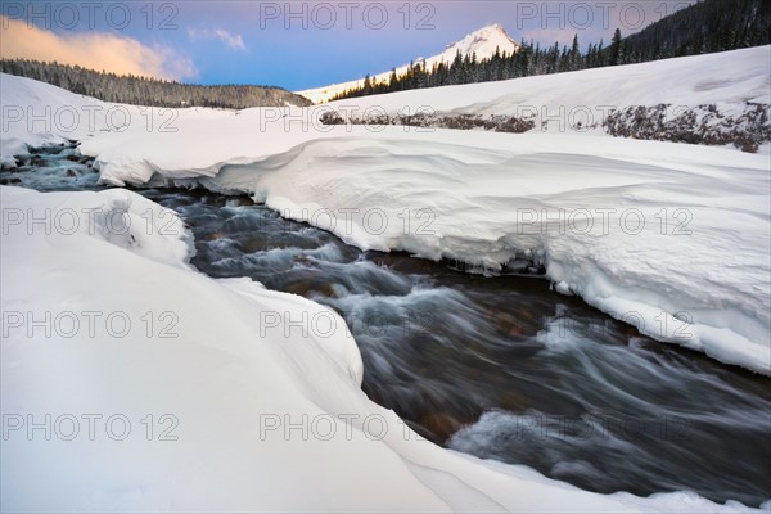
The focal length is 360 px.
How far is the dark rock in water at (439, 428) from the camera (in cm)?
319.1
